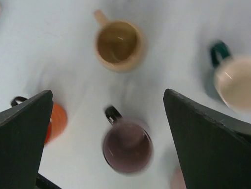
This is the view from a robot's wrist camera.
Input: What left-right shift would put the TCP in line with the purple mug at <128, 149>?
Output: 4.1 centimetres right or so.
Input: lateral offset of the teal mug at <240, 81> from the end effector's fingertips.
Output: That's 22.1 centimetres right.
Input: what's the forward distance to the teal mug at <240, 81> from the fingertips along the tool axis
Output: Estimated 10.8 centimetres.
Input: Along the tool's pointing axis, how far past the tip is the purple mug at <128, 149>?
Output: 4.7 centimetres forward.
